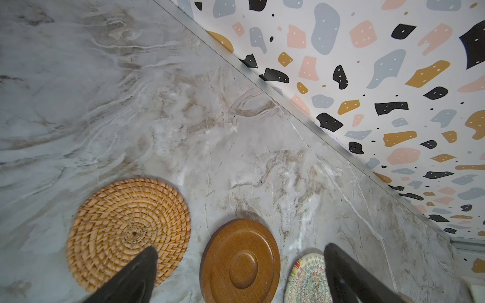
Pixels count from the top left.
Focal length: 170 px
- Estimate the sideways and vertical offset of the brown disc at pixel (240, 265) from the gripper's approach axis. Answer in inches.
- Right 0.1 inches / down 4.7 inches.
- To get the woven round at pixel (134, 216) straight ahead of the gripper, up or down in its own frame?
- Down.
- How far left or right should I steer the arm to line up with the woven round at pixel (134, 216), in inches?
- Left 4.2 inches.
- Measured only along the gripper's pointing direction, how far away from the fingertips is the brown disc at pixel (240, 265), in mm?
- 74 millimetres.
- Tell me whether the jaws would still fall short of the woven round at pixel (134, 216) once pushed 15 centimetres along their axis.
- No.
